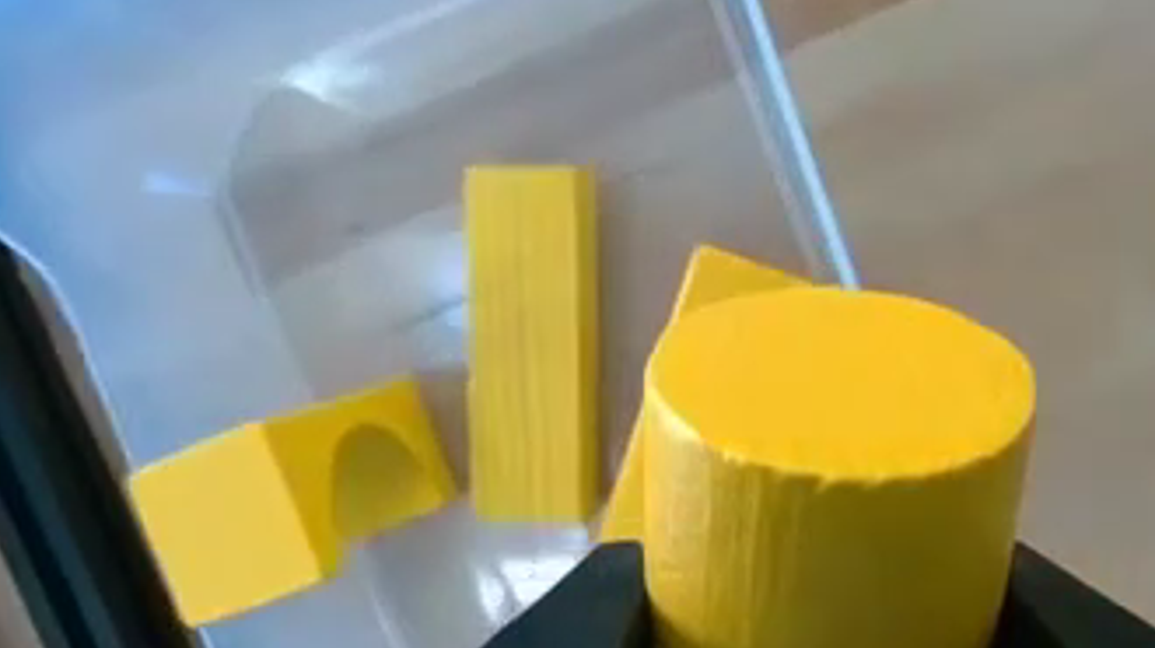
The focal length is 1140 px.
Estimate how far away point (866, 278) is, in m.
0.239
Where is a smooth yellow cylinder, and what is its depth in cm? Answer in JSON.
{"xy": [834, 397], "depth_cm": 8.3}
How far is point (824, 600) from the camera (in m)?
0.078
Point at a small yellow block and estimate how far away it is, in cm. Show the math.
Pixel: (253, 506)
Edge pixels: (265, 420), (328, 580)
Size in the image = √((328 - 265)² + (580 - 420)²) = 172 px
Real size ≈ 3.0 cm
Distance from the camera = focal length × real size / size in the image = 1140 × 3.0 / 172 = 19.9 cm
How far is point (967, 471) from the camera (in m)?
0.076
